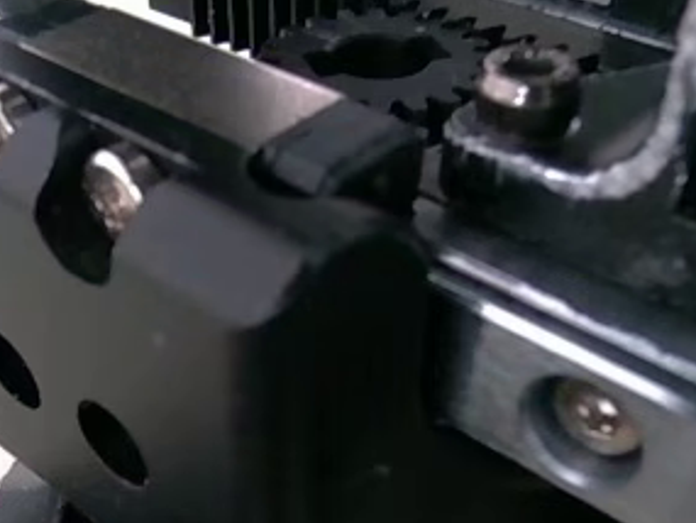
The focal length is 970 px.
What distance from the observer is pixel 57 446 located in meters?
0.06

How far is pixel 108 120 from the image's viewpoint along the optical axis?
0.172ft

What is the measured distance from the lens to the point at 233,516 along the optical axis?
5.1 cm

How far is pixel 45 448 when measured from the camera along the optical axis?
6.0cm

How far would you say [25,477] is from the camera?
0.228 ft

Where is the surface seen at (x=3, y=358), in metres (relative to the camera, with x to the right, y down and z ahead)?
(-0.022, 0.006, 0.059)

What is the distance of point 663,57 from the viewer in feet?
0.23

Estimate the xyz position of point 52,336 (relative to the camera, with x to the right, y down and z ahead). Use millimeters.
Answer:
(-17, 4, 54)

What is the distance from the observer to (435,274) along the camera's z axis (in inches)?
2.07

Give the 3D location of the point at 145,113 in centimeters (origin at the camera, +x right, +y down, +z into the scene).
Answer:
(-1.1, -0.8, 5.2)

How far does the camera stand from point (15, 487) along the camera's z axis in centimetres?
6.8

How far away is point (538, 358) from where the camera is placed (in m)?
0.05
